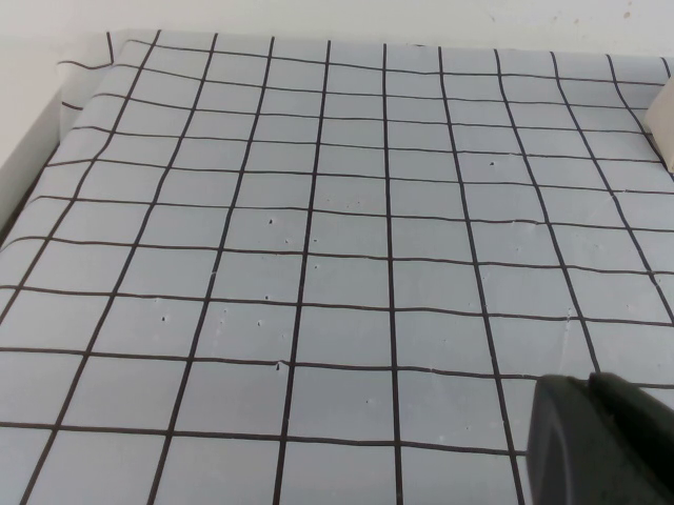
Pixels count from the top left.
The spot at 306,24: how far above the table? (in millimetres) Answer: ~19 mm
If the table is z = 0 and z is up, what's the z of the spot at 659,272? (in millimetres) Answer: ~0 mm
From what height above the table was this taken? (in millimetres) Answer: ~244 mm
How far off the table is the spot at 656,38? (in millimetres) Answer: ~21 mm
